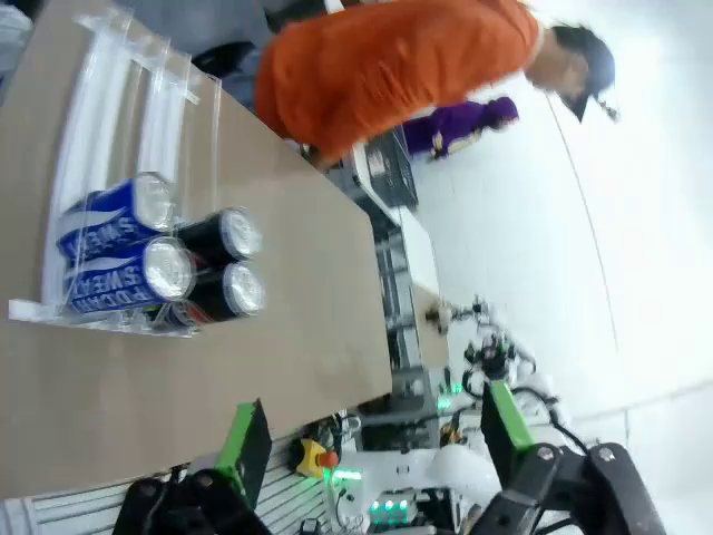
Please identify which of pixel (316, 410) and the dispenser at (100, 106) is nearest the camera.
the dispenser at (100, 106)

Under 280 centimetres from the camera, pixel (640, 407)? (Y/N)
N

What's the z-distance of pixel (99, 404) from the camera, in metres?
0.33 metres

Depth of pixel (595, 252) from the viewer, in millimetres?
4076 millimetres

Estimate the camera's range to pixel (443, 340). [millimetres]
3581 millimetres

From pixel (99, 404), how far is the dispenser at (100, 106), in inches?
13 inches

